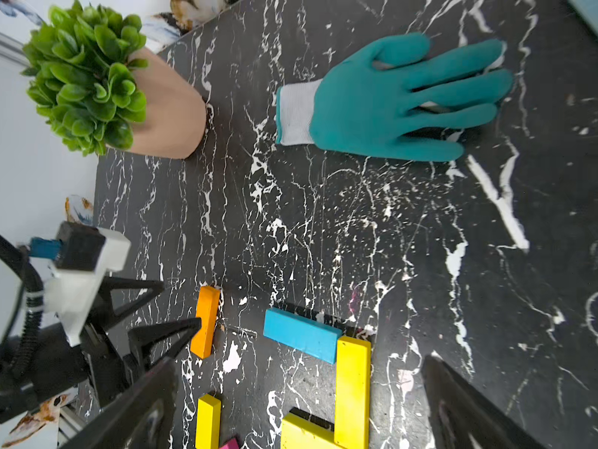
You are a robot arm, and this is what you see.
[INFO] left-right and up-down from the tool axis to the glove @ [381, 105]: right 7.2 centimetres, up 7.8 centimetres
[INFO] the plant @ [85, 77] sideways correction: left 21.9 centimetres
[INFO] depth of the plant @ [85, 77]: 25.1 centimetres
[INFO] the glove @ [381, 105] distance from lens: 23.5 centimetres
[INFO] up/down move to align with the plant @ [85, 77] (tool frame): up 10.1 centimetres
